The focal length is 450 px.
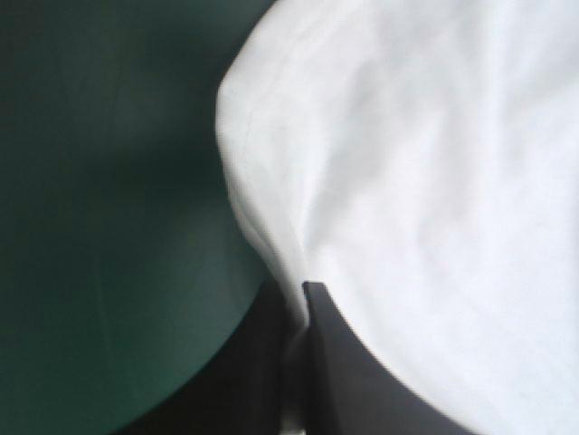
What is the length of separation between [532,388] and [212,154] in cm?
20.1

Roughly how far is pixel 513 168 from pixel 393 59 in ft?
0.229

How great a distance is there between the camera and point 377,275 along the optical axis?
0.620 ft

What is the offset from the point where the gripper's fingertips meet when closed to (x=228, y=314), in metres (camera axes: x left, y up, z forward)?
(0.026, -0.016, 0.061)

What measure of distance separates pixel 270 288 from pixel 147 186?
0.070 metres

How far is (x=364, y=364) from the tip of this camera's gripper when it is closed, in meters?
0.044

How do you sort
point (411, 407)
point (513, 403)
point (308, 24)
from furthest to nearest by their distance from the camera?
point (513, 403) > point (308, 24) > point (411, 407)

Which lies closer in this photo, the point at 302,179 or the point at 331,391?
the point at 331,391

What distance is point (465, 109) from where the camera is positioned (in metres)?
0.173

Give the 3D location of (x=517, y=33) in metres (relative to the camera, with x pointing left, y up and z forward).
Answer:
(-0.086, 0.061, 0.169)

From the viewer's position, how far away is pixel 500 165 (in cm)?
18.2

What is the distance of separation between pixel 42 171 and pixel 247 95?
0.241 feet

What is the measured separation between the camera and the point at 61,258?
0.162 m

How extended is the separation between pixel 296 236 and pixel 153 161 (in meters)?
0.059

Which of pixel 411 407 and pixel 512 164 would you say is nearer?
pixel 411 407

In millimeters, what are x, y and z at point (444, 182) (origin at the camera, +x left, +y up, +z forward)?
(-63, 6, 182)

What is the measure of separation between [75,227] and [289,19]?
4.07 inches

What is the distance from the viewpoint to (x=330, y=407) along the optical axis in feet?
0.216

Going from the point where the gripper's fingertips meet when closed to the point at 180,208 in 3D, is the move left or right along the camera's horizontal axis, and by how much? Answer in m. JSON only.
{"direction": "left", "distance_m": 0.041}

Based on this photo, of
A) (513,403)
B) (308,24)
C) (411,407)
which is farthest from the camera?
(513,403)

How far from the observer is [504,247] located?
19.8cm

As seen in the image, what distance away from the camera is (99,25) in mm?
141

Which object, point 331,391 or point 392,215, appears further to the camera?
point 392,215

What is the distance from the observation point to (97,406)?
0.185 m

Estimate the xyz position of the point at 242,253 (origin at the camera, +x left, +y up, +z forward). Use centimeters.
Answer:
(1.8, -2.2, 17.5)

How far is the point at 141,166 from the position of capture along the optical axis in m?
0.156

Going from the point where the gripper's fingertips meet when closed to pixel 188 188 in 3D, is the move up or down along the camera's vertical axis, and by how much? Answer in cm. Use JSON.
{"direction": "up", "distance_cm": 3.5}
